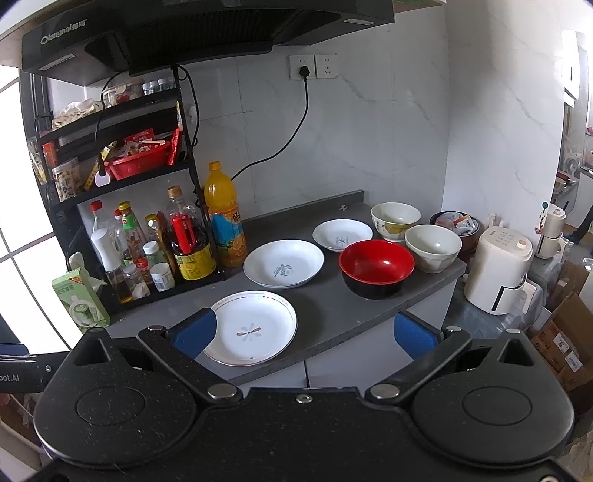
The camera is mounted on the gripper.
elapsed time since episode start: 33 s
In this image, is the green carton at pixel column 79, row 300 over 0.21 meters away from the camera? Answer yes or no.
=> yes
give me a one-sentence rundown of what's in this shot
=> A gripper faces a kitchen counter with plates and bowls on it, next to a black rack of bottles and condiments and under a dark range hood.
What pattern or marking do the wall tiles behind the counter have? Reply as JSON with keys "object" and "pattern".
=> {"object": "wall tiles", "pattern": "grey marble-like veining"}
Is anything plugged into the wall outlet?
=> Yes, a black plug with a cable is in the outlet.
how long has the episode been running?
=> 33 s
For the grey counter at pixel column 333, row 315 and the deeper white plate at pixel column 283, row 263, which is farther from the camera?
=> the deeper white plate
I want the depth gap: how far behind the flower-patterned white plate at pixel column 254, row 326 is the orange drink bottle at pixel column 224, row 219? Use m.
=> about 0.103 meters
